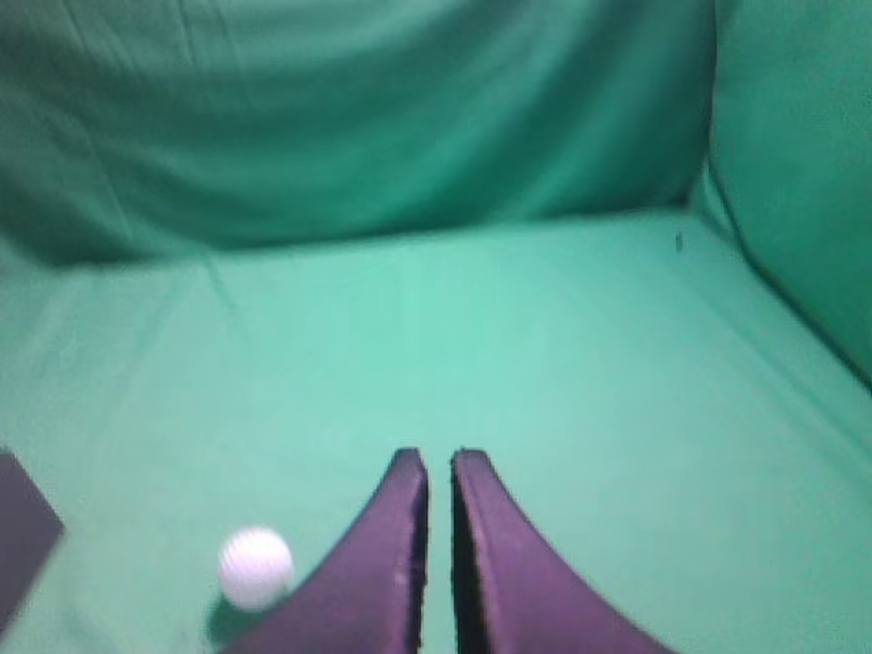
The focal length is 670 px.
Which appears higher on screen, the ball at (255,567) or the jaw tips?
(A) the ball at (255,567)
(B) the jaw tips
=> B
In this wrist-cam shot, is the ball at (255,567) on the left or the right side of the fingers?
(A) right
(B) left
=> B
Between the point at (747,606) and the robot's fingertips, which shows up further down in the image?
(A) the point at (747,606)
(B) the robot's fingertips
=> A
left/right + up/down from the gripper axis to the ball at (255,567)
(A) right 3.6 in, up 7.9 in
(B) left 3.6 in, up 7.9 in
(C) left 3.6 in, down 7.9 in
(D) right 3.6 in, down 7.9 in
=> C
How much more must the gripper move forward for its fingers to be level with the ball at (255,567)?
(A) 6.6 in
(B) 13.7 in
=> A
